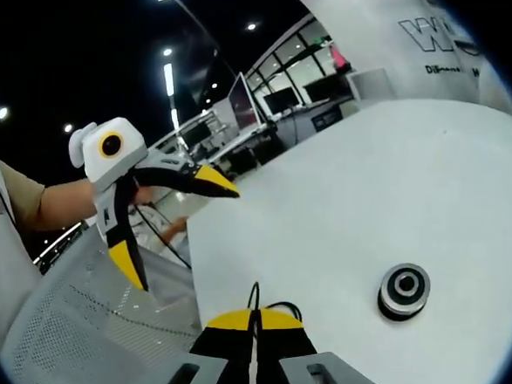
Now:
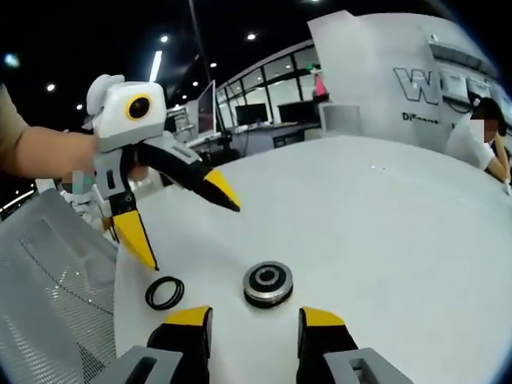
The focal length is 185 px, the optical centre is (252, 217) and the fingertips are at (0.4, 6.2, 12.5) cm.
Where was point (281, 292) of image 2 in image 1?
[420, 304]
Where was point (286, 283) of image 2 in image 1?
[424, 292]
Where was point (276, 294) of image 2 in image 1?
[415, 307]
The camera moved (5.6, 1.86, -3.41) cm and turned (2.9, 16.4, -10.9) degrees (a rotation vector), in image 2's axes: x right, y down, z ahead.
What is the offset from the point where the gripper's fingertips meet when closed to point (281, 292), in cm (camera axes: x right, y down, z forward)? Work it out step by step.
Match in image 1: (420, 304)
Lens distortion: too large to triangulate
Estimated depth ≈ 13.4 cm
Right of the camera ≈ 2.3 cm
Down from the camera ≈ 5.9 cm
Offset = (right, down, depth) - fingertips = (2.3, 5.9, 13.4) - (0.4, 6.2, 12.5) = (1.9, -0.3, 0.9) cm
Between the fingers? maybe
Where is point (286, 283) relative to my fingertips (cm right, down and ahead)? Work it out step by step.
Match in image 1: (424, 292)
Lens distortion: too large to triangulate
Estimated depth ≈ 14.0 cm
Right of the camera ≈ 2.7 cm
Down from the camera ≈ 5.3 cm
Offset = (right, down, depth) - fingertips = (2.7, 5.3, 14.0) - (0.4, 6.2, 12.5) = (2.3, -0.9, 1.5) cm
Between the fingers? maybe
